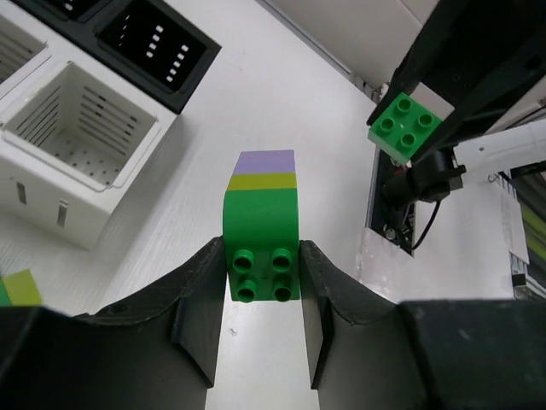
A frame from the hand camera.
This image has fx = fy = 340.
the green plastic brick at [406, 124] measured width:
0.03m.
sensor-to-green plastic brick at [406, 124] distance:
0.21m.
